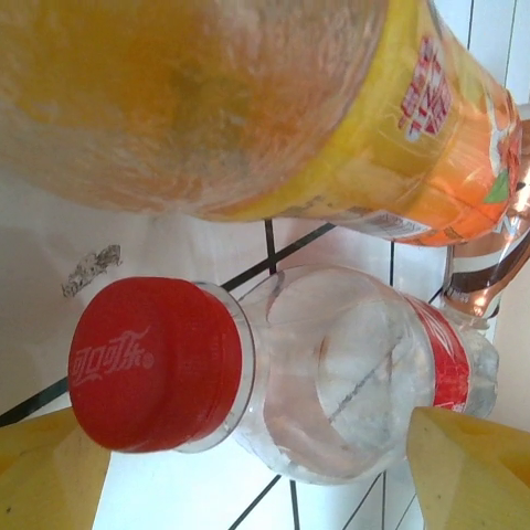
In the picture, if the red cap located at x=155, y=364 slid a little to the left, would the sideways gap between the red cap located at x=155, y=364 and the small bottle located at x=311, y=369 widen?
Yes
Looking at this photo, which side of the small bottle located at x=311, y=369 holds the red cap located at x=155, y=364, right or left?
Left
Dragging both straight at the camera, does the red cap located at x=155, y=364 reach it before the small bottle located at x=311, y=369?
Yes
